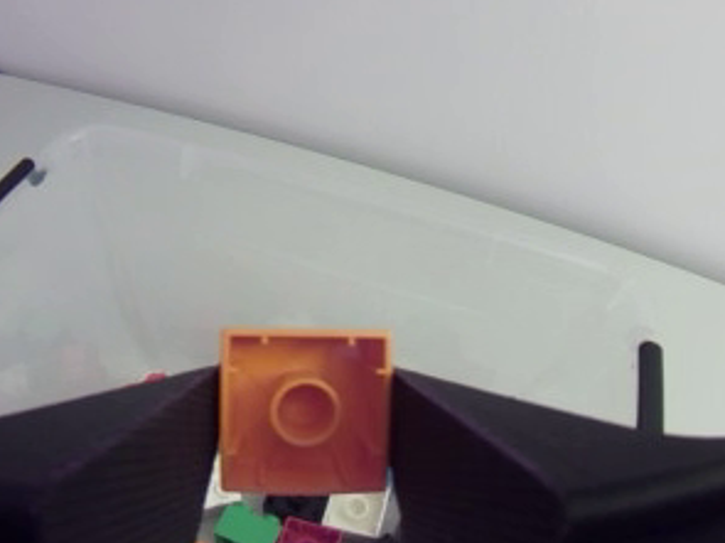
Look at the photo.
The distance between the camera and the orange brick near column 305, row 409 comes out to 99 millimetres.
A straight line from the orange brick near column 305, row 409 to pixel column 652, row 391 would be 135 millimetres long.
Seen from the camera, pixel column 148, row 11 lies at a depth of 492 millimetres.
